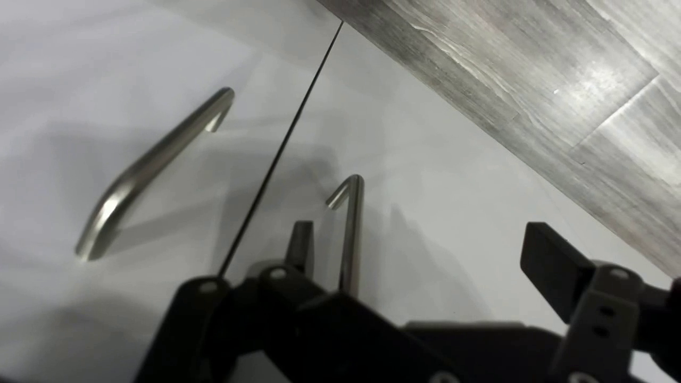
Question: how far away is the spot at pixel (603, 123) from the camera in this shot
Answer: Looking through the camera, the spot at pixel (603, 123) is about 83.2 centimeters away.

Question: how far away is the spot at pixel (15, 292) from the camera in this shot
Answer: Looking through the camera, the spot at pixel (15, 292) is about 10.4 centimeters away.

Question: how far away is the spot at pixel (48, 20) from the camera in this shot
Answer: Looking through the camera, the spot at pixel (48, 20) is about 18.6 centimeters away.

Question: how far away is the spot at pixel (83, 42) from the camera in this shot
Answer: Looking through the camera, the spot at pixel (83, 42) is about 19.1 centimeters away.

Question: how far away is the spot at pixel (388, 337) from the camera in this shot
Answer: Looking through the camera, the spot at pixel (388, 337) is about 8.3 centimeters away.

